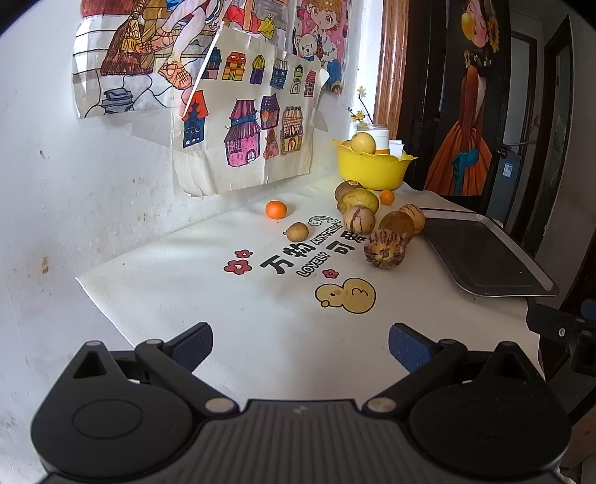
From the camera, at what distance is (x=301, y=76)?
1.534 feet

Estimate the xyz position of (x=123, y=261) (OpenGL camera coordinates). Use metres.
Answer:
(-0.214, -0.004, -0.284)

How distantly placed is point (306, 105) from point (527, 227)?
7.816 feet

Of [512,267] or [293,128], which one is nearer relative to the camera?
[512,267]

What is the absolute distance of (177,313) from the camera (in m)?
0.232

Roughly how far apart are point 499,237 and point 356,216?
12.36 inches

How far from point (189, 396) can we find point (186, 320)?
18.2cm

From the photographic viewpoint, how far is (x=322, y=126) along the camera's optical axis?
61.7 cm

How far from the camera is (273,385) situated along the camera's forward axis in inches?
7.15

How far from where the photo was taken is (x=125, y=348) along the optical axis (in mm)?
191

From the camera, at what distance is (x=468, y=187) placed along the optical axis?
3.819 ft

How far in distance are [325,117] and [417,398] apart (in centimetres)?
67.5

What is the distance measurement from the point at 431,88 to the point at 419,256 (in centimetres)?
79.1

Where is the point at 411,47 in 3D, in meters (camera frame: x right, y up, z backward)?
(0.329, 0.627, -0.592)

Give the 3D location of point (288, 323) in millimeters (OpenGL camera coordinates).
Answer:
(-11, -58, -239)

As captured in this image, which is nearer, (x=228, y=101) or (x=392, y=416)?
(x=392, y=416)

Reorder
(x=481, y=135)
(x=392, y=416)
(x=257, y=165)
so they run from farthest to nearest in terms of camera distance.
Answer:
(x=481, y=135) → (x=257, y=165) → (x=392, y=416)

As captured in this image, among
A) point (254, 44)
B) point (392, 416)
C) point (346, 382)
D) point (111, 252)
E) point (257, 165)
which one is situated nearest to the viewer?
point (392, 416)

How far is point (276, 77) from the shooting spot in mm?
414

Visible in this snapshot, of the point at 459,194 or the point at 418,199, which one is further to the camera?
the point at 459,194

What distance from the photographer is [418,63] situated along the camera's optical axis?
2.258 ft

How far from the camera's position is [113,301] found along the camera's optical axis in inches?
9.00

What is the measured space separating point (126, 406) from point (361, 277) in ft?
0.950
